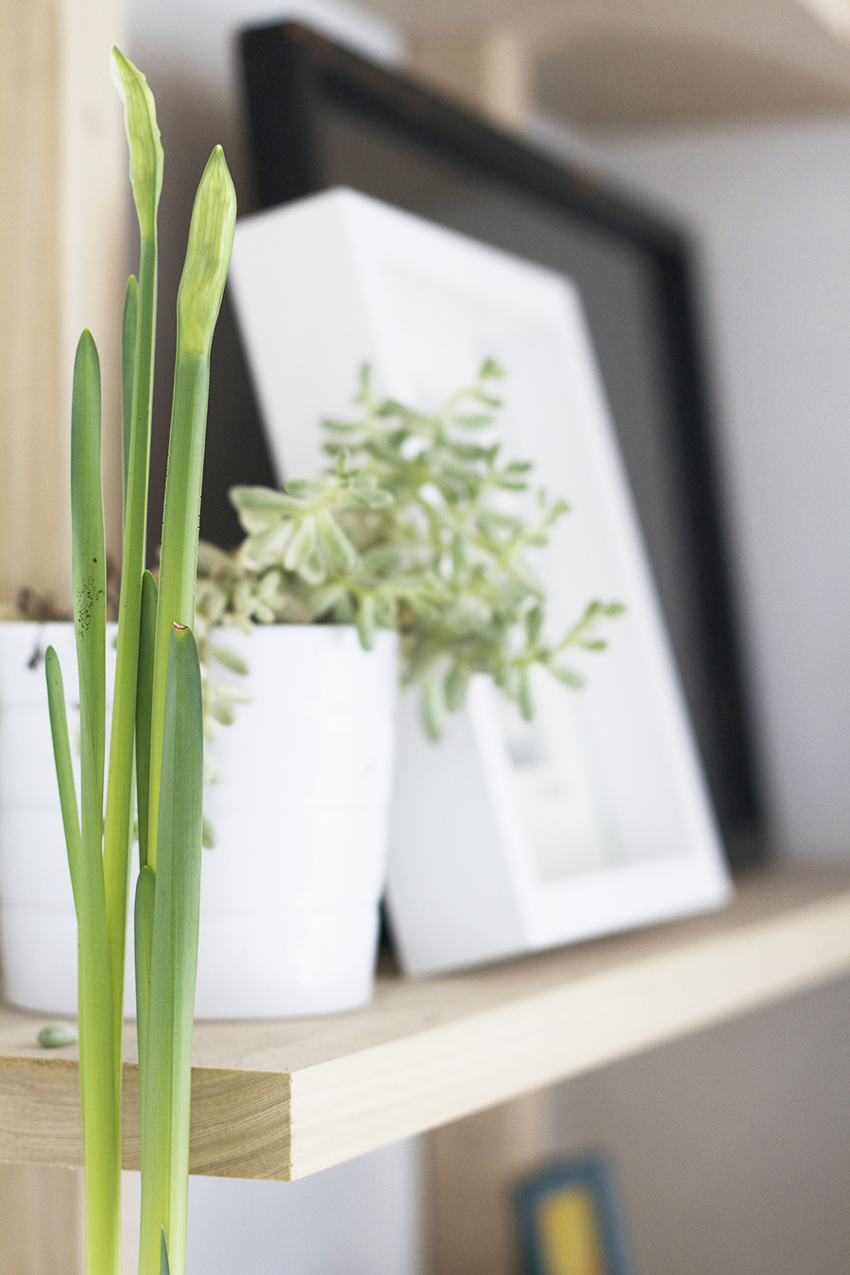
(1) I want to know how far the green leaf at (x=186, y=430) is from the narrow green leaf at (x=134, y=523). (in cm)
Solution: roughly 2.8 centimetres
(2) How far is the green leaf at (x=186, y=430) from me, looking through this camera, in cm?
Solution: roughly 42.6 centimetres
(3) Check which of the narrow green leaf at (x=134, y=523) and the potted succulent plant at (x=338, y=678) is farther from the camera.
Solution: the potted succulent plant
